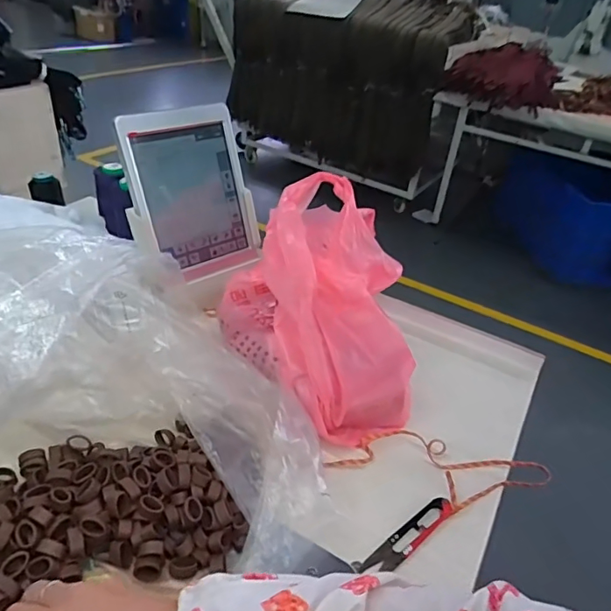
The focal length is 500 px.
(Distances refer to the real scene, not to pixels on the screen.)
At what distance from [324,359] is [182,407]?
0.14 m

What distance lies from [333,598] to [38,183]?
733 mm

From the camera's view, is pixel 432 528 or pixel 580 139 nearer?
pixel 432 528

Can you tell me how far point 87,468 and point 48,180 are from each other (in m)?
0.52

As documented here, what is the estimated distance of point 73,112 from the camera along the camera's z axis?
111.3cm

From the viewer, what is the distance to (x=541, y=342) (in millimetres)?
2218

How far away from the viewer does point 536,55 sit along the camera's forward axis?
230.1 centimetres

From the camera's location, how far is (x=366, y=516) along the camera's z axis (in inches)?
17.76

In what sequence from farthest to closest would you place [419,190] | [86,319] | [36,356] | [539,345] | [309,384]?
[419,190] → [539,345] → [309,384] → [86,319] → [36,356]

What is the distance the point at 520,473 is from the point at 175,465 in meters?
0.33

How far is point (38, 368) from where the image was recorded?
37.3cm

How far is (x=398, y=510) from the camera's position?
45.8 centimetres

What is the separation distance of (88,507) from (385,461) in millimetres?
267

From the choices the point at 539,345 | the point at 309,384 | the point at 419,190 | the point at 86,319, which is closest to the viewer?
the point at 86,319

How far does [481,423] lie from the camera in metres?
0.55

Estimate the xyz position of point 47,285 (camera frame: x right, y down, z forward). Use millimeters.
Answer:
(-198, -15, 399)

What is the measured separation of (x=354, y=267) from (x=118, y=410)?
0.891ft

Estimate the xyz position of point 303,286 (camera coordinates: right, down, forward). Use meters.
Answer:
(-0.002, -0.018, 0.493)

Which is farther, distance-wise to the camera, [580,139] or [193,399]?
[580,139]

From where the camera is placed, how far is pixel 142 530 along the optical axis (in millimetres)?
401

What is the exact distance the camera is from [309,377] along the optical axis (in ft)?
1.60

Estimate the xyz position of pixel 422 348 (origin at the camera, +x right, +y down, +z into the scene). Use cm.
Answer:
(14.7, 5.5, 62.7)

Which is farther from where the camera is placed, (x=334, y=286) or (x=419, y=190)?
(x=419, y=190)
